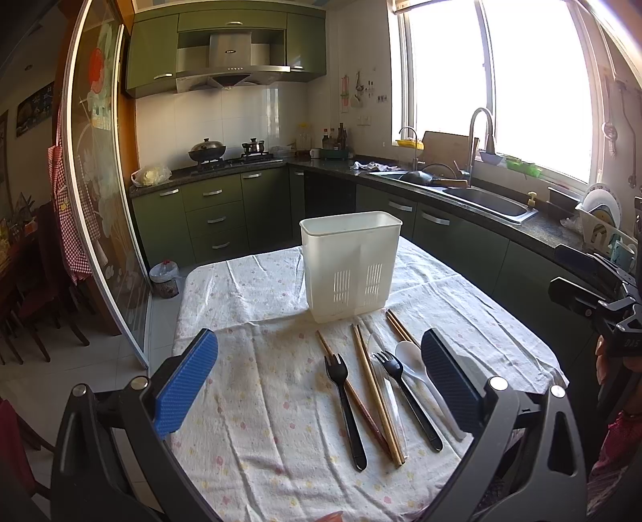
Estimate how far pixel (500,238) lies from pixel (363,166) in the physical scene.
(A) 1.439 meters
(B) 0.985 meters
(B)
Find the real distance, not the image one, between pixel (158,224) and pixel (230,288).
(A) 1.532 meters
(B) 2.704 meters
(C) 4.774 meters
(A)
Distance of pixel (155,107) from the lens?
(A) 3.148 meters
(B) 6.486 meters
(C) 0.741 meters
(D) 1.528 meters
(D)
